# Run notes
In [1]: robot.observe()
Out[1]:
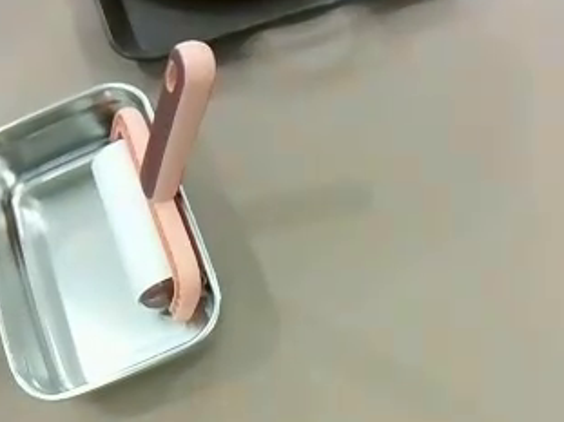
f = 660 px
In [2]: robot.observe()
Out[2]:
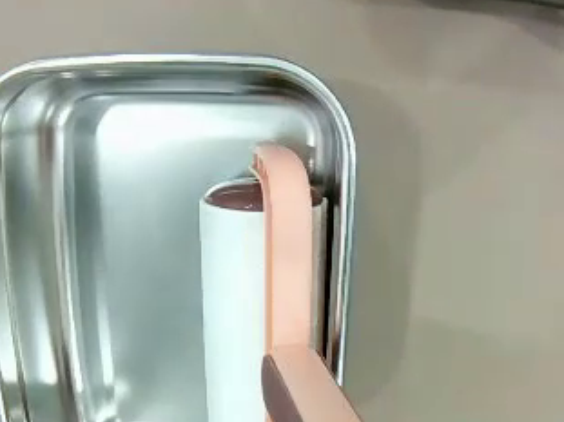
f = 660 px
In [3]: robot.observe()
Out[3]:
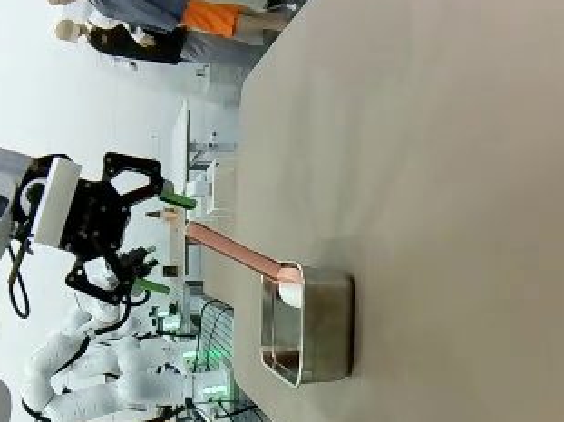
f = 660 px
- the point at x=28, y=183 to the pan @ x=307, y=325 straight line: 292 millimeters
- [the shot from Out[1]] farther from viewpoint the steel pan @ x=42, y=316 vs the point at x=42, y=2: the point at x=42, y=2
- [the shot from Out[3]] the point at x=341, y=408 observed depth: 660 millimeters
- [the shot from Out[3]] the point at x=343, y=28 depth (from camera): 720 millimeters
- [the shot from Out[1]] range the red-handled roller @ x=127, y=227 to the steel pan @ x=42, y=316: 88 millimeters
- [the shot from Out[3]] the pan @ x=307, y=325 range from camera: 614 millimeters
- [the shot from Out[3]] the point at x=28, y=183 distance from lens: 575 millimeters
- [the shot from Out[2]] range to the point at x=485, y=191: 245 millimeters
